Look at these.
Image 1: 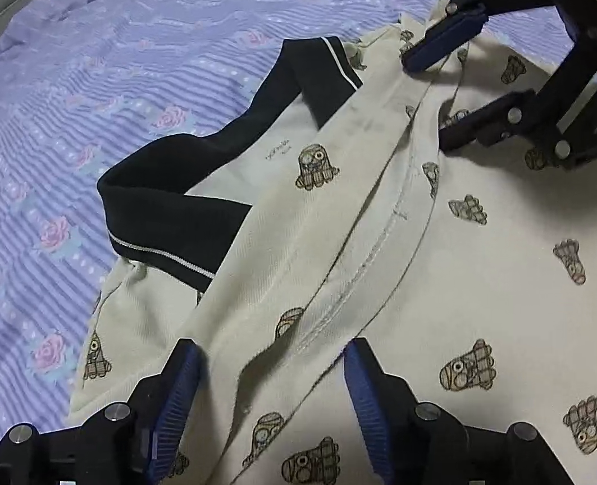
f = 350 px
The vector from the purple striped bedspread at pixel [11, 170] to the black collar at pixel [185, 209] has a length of 24.6 cm.
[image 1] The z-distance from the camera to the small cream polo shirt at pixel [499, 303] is 11.7 cm.
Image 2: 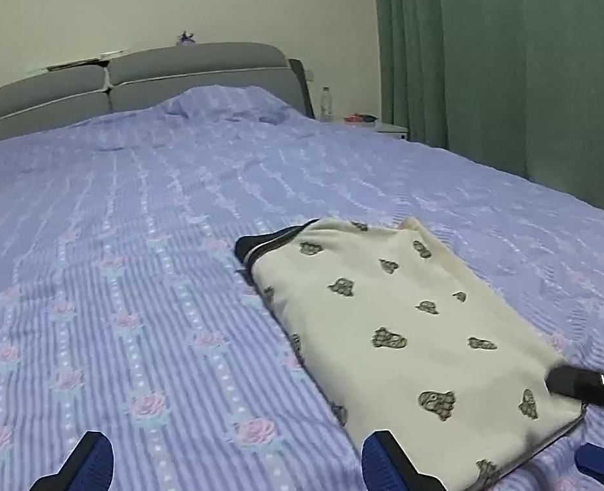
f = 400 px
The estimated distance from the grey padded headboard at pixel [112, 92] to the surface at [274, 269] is 170.7 cm.
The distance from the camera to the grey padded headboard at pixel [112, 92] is 161.5 cm.
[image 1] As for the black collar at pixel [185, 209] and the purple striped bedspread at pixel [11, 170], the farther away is the purple striped bedspread.
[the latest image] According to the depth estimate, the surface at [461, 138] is 184.6 cm from the camera.
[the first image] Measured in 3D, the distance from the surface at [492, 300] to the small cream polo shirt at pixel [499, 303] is 0.3 cm.
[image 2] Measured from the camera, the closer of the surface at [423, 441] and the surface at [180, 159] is the surface at [423, 441].
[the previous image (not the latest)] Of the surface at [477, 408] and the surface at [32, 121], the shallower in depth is the surface at [477, 408].
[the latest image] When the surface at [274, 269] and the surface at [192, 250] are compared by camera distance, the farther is the surface at [192, 250].
